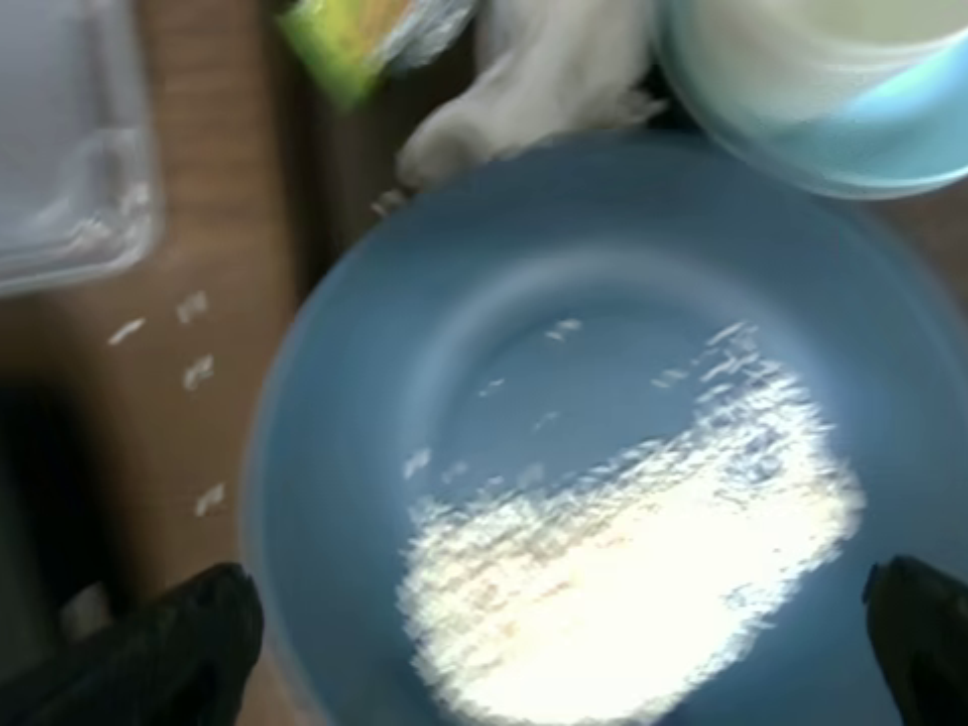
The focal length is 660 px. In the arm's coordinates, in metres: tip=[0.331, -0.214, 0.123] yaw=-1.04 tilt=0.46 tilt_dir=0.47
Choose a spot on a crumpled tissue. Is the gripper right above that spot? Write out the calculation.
Crumpled tissue: at (535, 73)
Going straight down, the gripper lands at: (543, 464)
Error right in the picture ≈ -0.003 m
Error up in the picture ≈ 0.111 m
Picture right, in the arm's axes = (cos(yaw), sin(yaw)) = (cos(-1.04), sin(-1.04)) = (0.506, -0.862)
Picture up, in the arm's axes = (-sin(yaw), cos(yaw)) = (0.862, 0.506)
Move = error right × picture right + error up × picture up = -0.003 × (0.506, -0.862) + 0.111 × (0.862, 0.506) = (0.094, 0.059) m
Target = tip + move = (0.331, -0.214) + (0.094, 0.059) = (0.425, -0.155) m
Distance to move = √(0.094² + 0.059²) = 0.111 m
Lined up (within 0.02 m)? 0.111 ≥ 0.02, so no
